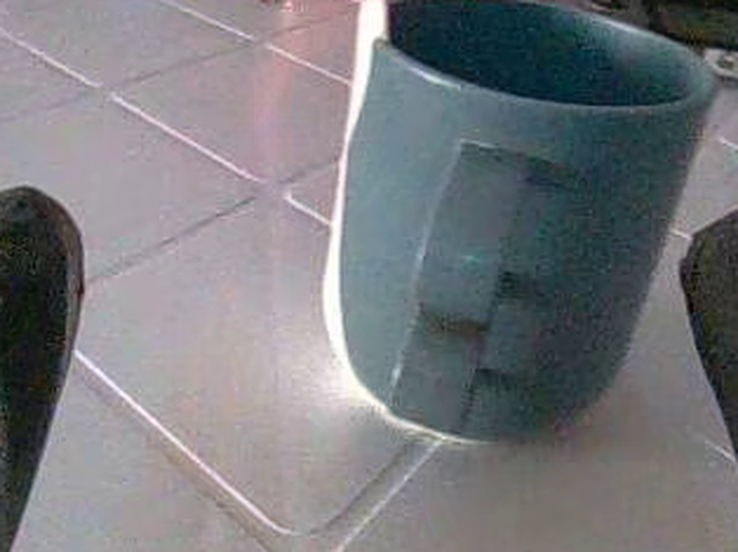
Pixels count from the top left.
how much deeper in the frame is point (172, 273) than the blue mug @ (511, 212)
Answer: ~0.093 m
Answer this for the image: point (137, 125) closer to the camera than point (440, 313)? Return a boolean.
Answer: False
Distance of point (106, 62) from the lens?
Answer: ~0.421 m
